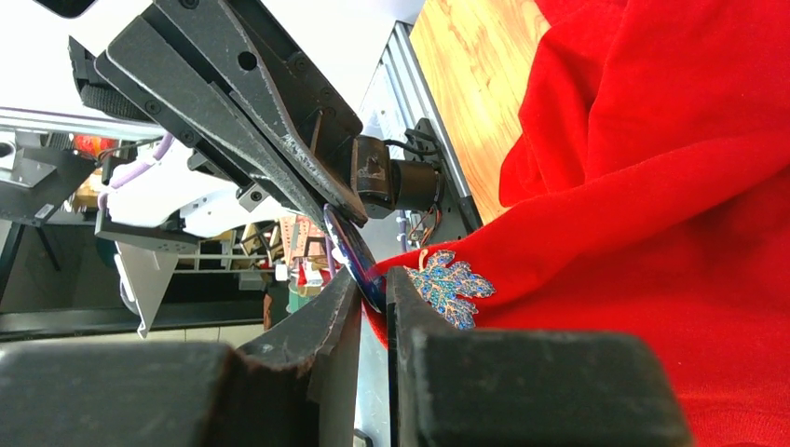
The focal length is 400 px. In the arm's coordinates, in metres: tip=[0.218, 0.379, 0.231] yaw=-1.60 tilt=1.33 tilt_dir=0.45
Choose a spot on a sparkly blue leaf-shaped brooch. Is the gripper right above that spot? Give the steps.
Sparkly blue leaf-shaped brooch: at (442, 281)
Going straight down, the gripper lands at: (470, 271)
Error right in the image ≈ 0.006 m (measured in the arm's xy plane; from this camera angle, the point appears left of the landing spot)
Error up in the image ≈ -0.005 m
Image right, in the arm's axes = (cos(yaw), sin(yaw)) = (cos(-1.60), sin(-1.60)) = (-0.029, -1.000)
Image up, in the arm's axes = (-sin(yaw), cos(yaw)) = (1.000, -0.029)
Move = error right * image right + error up * image up = 0.006 * (-0.029, -1.000) + (-0.005) * (1.000, -0.029) = (-0.005, -0.006) m
New position = tip + move = (0.218, 0.379) + (-0.005, -0.006) = (0.213, 0.373) m
Length of the move = sqrt((-0.005)^2 + (-0.006)^2) = 0.008 m
Lined up (within 0.02 m)? 0.008 < 0.02, so yes
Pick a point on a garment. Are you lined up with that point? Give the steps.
Garment: at (610, 214)
Going straight down, the gripper lands at: (470, 271)
Error right in the image ≈ 0.023 m
Error up in the image ≈ 0.025 m
Image right, in the arm's axes = (cos(yaw), sin(yaw)) = (cos(-1.60), sin(-1.60)) = (-0.029, -1.000)
Image up, in the arm's axes = (-sin(yaw), cos(yaw)) = (1.000, -0.029)
Move = error right * image right + error up * image up = 0.023 * (-0.029, -1.000) + 0.025 * (1.000, -0.029) = (0.024, -0.024) m
New position = tip + move = (0.218, 0.379) + (0.024, -0.024) = (0.242, 0.355) m
Length of the move = sqrt(0.024^2 + (-0.024)^2) = 0.034 m
Lined up (within 0.02 m)? 0.034 >= 0.02, so no
